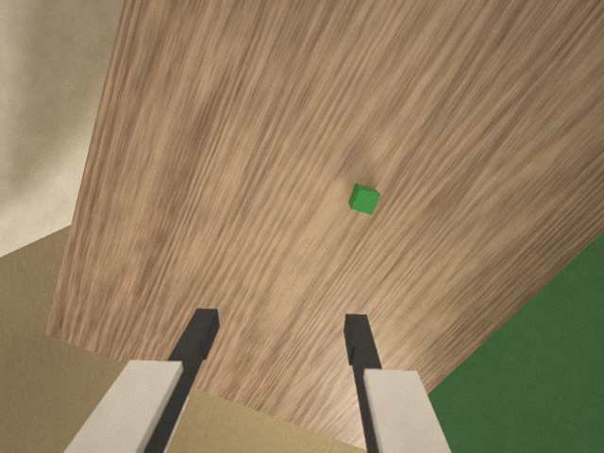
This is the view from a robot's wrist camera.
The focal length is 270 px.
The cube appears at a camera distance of 32cm.
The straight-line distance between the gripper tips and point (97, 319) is 45cm.
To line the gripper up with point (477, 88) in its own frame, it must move 12cm up.
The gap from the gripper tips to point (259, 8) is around 30cm.
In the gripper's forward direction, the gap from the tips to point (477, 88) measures 24cm.
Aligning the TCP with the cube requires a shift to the right.
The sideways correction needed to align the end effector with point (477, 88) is 20cm to the right.
